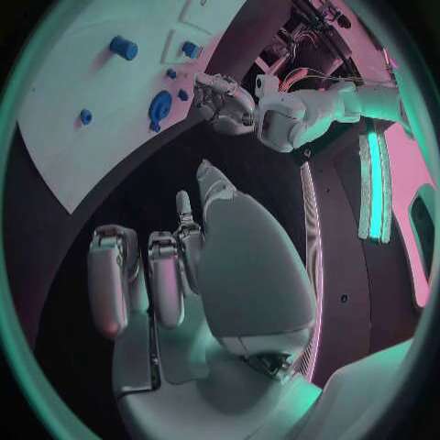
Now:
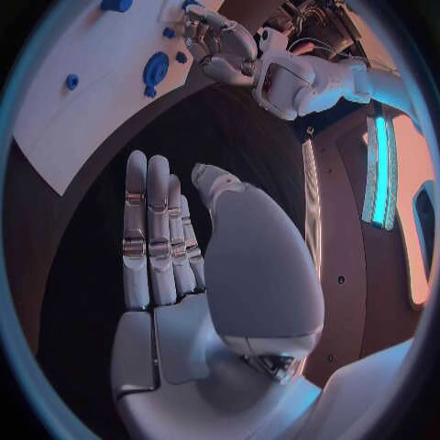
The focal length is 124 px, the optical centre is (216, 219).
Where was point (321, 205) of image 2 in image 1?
[320, 225]
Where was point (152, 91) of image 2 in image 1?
[157, 126]
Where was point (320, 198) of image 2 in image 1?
[319, 218]
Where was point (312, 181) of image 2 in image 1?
[310, 203]
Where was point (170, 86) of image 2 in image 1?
[172, 121]
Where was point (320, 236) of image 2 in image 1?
[321, 259]
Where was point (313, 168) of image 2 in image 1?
[312, 189]
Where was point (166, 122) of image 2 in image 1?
[168, 153]
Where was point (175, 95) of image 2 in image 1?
[177, 128]
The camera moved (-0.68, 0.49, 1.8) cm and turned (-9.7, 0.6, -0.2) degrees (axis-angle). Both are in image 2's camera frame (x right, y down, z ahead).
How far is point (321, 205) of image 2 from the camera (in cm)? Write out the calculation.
Match in image 1: (320, 225)
Lens distortion: too large to triangulate
Depth by eye ≈ 141.8 cm
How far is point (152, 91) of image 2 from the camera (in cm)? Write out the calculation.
Match in image 1: (157, 126)
Lens distortion: too large to triangulate
Depth by eye ≈ 18.3 cm
